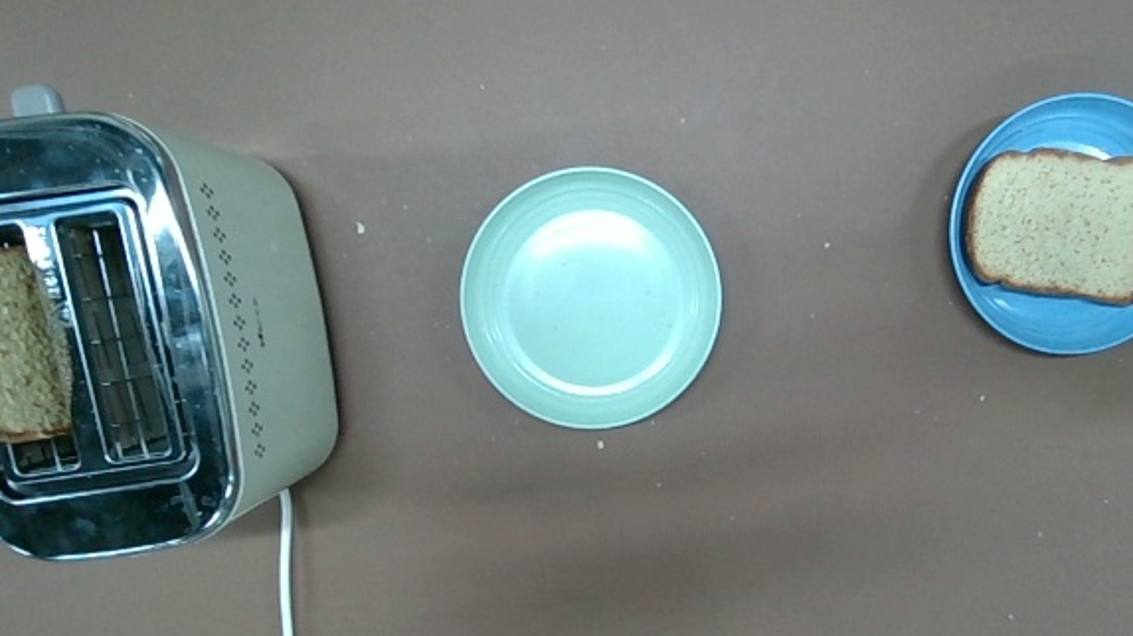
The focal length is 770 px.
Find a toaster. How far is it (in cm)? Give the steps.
Position in the image: (165, 241)
Opposite edges: (169, 135), (169, 546)
Size in the image = 546 - 135 = 411 px
Actual size ≈ 23.7 cm
Depth = focal length · actual size / size in the image = 770 · 23.7 / 411 = 44.4 cm
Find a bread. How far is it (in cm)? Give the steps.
Position in the image: (1056, 218)
Opposite edges: (1047, 292), (1068, 151)
Size in the image = √((1068 - 1047)² + (292 - 151)²) = 143 px
Actual size ≈ 10.8 cm
Depth = focal length · actual size / size in the image = 770 · 10.8 / 143 = 58.2 cm
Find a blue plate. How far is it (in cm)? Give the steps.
Position in the image: (1104, 125)
Opposite edges: (1076, 93), (1076, 352)
Size in the image = 352 - 93 = 259 px
Actual size ≈ 20.1 cm
Depth = focal length · actual size / size in the image = 770 · 20.1 / 259 = 59.8 cm
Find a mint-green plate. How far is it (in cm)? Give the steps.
Position in the image: (590, 277)
Opposite edges: (461, 298), (720, 298)
Size in the image = 720 - 461 = 259 px
Actual size ≈ 19.9 cm
Depth = focal length · actual size / size in the image = 770 · 19.9 / 259 = 59.2 cm
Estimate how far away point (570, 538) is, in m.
0.636
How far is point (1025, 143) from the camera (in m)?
0.597
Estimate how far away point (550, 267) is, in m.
0.598
